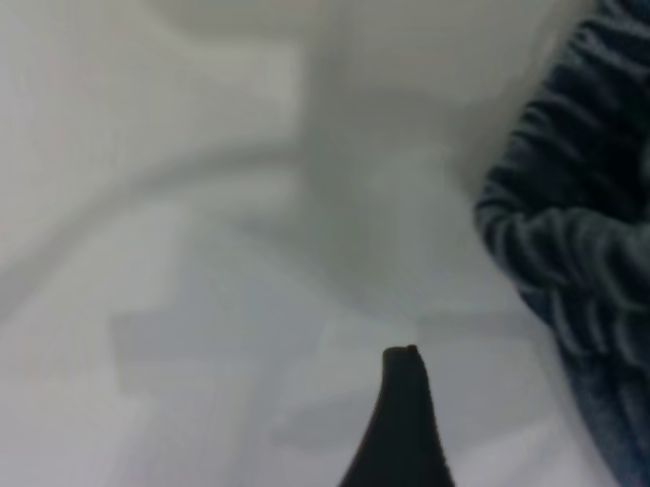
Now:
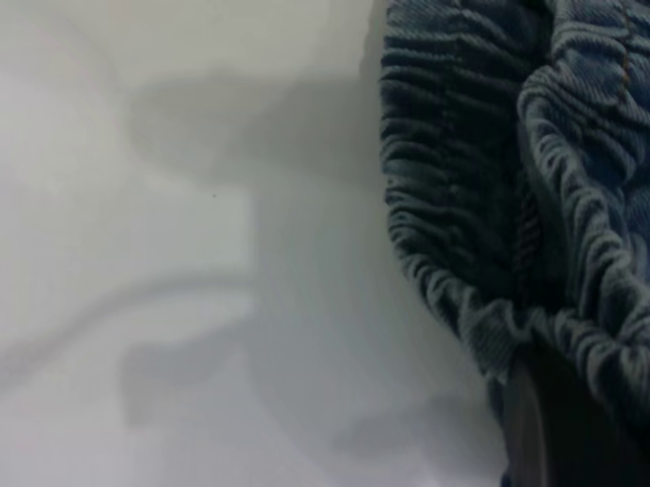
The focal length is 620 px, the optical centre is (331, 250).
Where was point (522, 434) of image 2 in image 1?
on the gripper
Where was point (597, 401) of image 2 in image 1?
on the gripper
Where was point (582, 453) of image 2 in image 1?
on the gripper
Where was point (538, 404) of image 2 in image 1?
on the gripper
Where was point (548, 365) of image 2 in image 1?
on the gripper
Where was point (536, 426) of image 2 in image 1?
on the gripper
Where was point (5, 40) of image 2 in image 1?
out of view
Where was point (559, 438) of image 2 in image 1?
on the gripper
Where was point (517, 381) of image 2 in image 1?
on the gripper
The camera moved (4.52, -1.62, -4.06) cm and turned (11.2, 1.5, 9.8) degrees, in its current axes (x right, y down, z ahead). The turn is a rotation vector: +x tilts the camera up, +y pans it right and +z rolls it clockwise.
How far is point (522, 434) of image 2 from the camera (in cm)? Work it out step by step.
Same point in image 1: it moves with the camera, so can't triangulate
Estimated depth: about 11.3 cm
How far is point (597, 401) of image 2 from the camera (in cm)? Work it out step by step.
Same point in image 1: it moves with the camera, so can't triangulate
Estimated depth: about 10.4 cm
